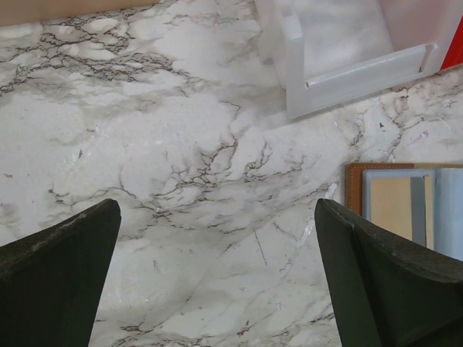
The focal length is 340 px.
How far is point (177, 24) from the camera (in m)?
0.262
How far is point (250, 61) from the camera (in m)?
0.267
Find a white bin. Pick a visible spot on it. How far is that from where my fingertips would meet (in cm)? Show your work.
Where the fingertips would meet: pixel (218, 207), depth ≈ 14.9 cm
White bin: pixel (359, 28), depth ≈ 27.2 cm
Ahead = object depth - fingertip depth = 27.2 - 14.9 = 12.3 cm
Right of the fingertips ≈ 10.8 cm
Down from the fingertips ≈ -12.9 cm
Straight-line distance = √(ahead² + right² + down²) = √(12.3² + 10.8² + (-12.9)²) = 20.8 cm
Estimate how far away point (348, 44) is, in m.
0.271
